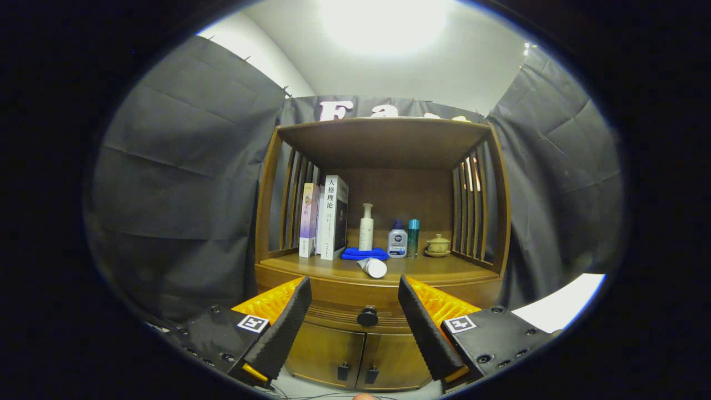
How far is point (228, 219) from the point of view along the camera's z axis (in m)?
0.750

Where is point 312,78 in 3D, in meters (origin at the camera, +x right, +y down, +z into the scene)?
(-0.739, -2.278, 2.047)

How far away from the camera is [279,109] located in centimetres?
123.3

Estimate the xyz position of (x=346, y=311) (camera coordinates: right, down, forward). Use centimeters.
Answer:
(-2.7, 23.8, 30.7)

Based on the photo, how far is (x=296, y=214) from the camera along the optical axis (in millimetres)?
535

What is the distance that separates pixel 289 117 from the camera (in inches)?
49.38

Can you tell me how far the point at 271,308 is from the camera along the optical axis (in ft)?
0.279

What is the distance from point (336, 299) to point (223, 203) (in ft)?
2.672

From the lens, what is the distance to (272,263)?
1.214 feet

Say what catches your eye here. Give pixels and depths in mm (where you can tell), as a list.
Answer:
- folded blue cloth [364,253]: 511 mm
- countertop [444,269]: 397 mm
- little lidded teacup [437,245]: 547 mm
- drawer [355,322]
- wooden cabinet [383,288]: 305 mm
- small blue-and-white bottle [396,240]: 557 mm

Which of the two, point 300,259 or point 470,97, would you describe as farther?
point 470,97

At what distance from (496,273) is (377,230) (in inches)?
18.33

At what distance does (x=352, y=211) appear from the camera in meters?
0.711

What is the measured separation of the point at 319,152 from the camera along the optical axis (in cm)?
57.3

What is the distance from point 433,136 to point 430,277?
40.1 cm

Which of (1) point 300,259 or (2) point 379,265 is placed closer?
(2) point 379,265

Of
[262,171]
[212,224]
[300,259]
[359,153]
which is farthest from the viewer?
[262,171]

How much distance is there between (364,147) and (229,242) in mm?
808
